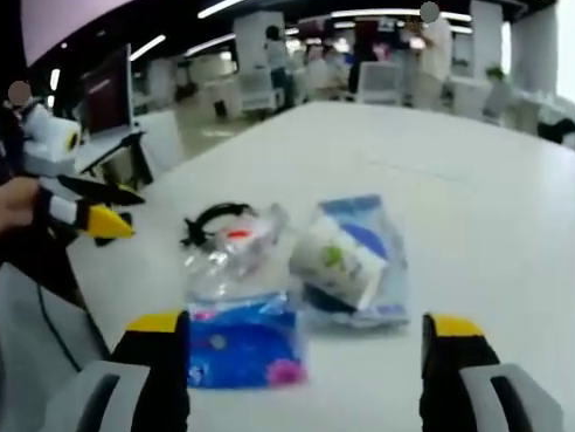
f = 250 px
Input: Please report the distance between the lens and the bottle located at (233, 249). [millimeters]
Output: about 283 mm
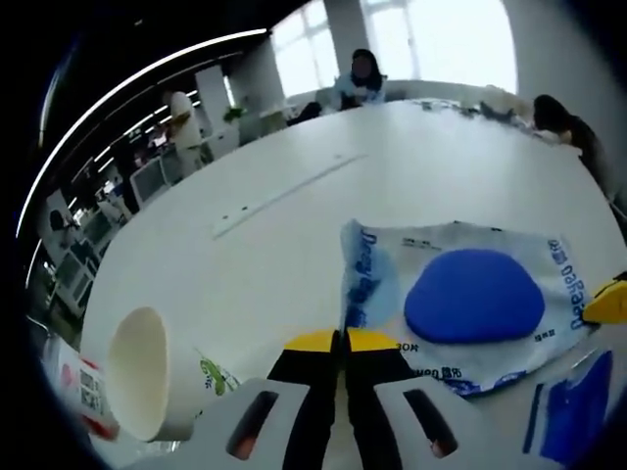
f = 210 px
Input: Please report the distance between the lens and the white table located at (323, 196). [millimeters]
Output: about 274 mm
